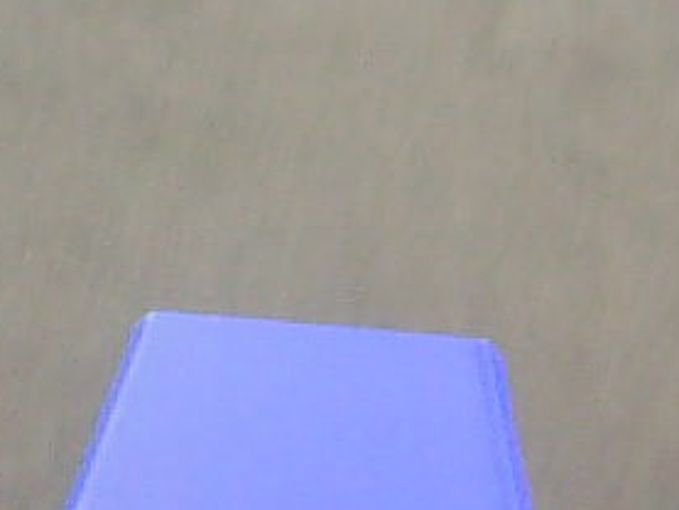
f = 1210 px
If I'm looking through this camera, how far away is pixel (297, 484) in centimetres?
Answer: 11.8 cm
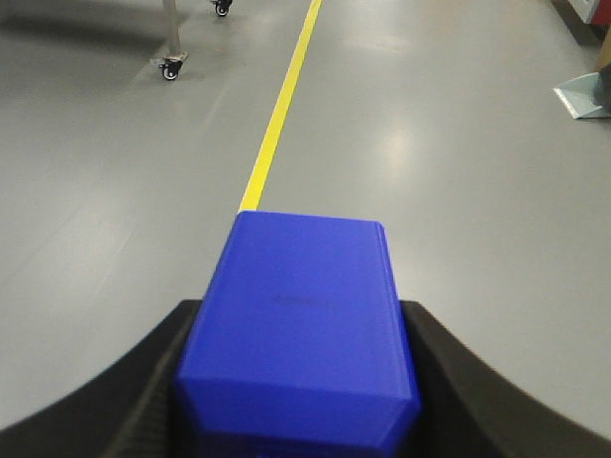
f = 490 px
If I'm looking through this camera, how far away is the bright-blue plastic block at (300, 310) in centimetres?
Answer: 11.1 cm
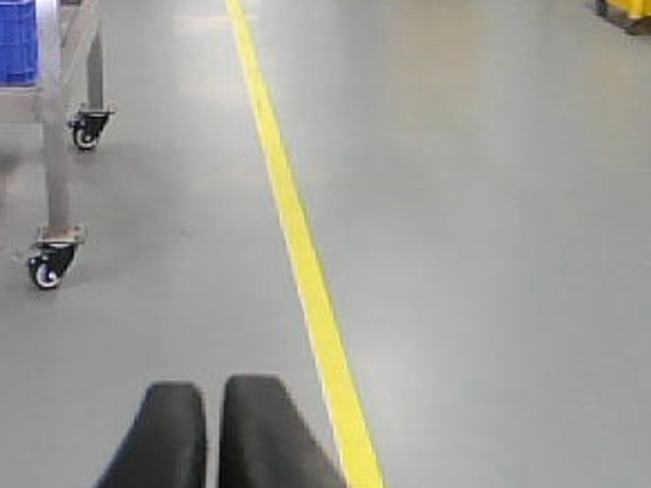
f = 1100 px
If I'm looking through this camera, how far away is pixel (23, 242) in centimetres?
Answer: 228.5 cm
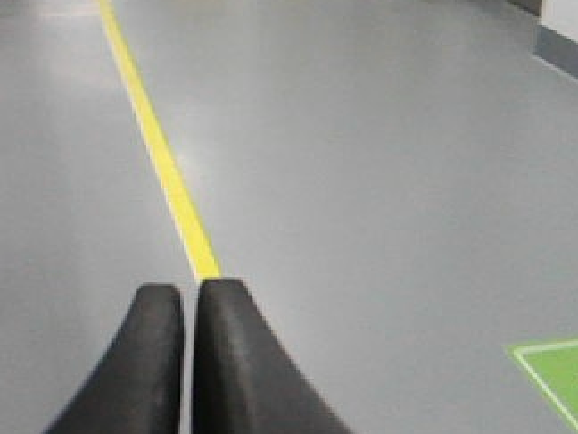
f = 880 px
If I'm looking through this camera, how far away is pixel (327, 140) in centimetres?
Answer: 252.7 cm
